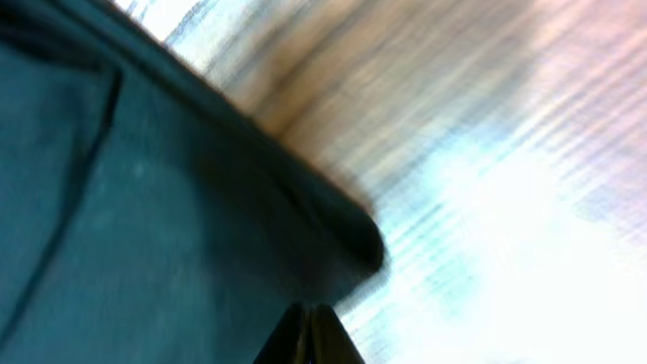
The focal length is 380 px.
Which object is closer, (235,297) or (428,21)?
(428,21)

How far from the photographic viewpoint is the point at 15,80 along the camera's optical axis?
0.097m

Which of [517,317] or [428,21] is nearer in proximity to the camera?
[428,21]

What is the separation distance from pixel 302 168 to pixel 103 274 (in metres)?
0.078

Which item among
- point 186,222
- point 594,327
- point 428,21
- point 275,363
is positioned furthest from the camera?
point 594,327

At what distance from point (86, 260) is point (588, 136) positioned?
0.517 feet

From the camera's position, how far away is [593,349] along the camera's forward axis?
14.1 centimetres

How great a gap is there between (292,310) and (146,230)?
60 millimetres

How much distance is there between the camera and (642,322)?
0.444 ft

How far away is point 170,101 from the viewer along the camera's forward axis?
10.0 cm

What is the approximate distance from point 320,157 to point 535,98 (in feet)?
0.196

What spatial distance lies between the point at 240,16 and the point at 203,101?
2.4cm

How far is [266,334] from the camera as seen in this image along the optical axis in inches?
5.30

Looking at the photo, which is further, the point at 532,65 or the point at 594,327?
the point at 594,327

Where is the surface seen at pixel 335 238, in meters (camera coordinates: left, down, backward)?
(-0.004, 0.018, -0.119)

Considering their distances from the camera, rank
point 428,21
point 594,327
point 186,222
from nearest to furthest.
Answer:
point 428,21, point 186,222, point 594,327

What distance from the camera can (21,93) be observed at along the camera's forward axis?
0.322 feet

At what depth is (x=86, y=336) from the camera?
5.19 inches

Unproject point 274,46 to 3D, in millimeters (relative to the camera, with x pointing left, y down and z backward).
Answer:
(13, -35, -96)

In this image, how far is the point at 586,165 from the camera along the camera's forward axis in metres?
0.110

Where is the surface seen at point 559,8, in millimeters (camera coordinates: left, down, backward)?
(-57, -42, -93)

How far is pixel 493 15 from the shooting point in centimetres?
9.3
